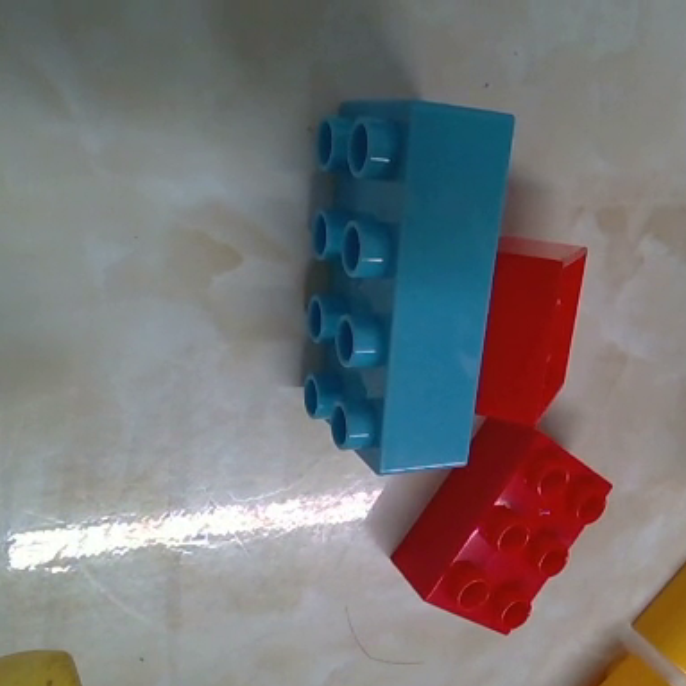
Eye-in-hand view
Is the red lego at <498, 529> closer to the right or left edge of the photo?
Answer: Right
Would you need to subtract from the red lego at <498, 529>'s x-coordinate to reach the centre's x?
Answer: Yes
